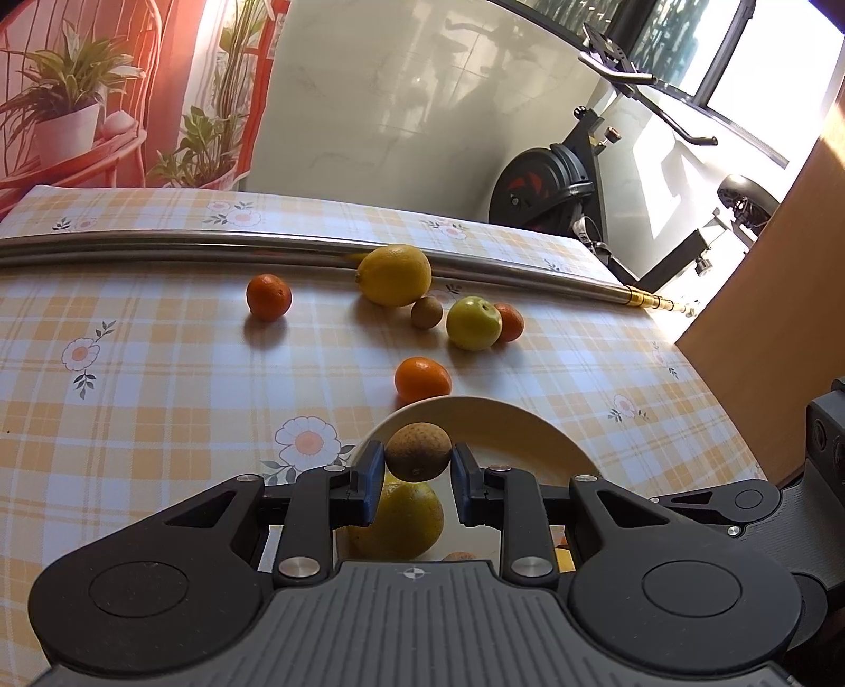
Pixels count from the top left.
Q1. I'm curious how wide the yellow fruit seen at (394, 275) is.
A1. about 6.3 centimeters

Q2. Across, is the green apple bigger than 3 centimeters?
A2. yep

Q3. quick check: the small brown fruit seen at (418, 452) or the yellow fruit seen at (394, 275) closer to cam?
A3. the small brown fruit

